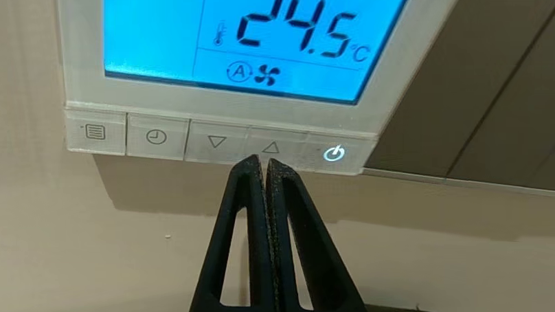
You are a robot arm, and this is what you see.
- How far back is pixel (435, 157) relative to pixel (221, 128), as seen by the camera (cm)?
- ~2.3 cm
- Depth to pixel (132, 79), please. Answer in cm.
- ~10.4 cm
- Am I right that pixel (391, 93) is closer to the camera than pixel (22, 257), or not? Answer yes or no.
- yes
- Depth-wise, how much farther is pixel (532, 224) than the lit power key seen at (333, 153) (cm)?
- ~7.1 cm
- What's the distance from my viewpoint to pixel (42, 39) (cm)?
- ~11.2 cm
